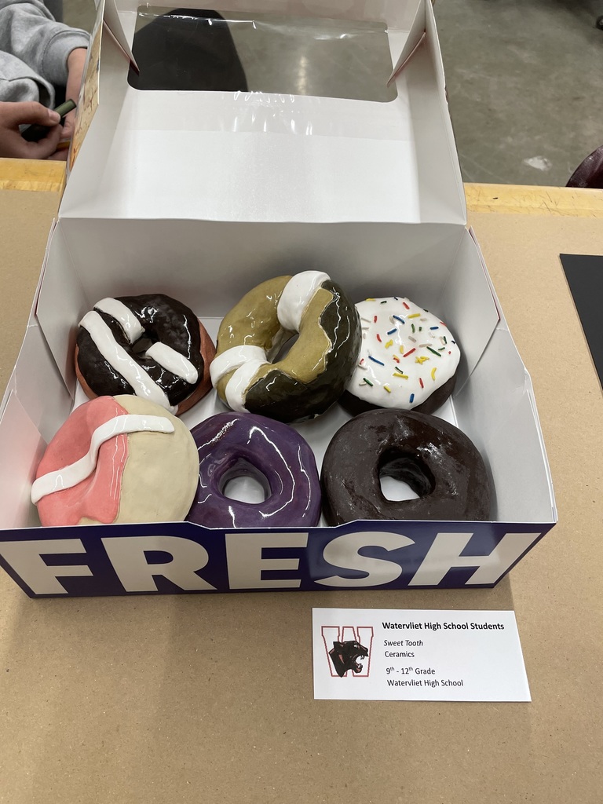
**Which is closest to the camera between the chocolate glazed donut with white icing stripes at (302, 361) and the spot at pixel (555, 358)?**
the chocolate glazed donut with white icing stripes at (302, 361)

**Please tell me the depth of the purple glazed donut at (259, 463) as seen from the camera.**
17.8 inches

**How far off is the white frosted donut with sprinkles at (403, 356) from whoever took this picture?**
19.4 inches

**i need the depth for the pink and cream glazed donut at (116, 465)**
16.0 inches

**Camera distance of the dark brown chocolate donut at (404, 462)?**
18.3 inches

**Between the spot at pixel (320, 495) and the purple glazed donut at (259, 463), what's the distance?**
1.4 inches

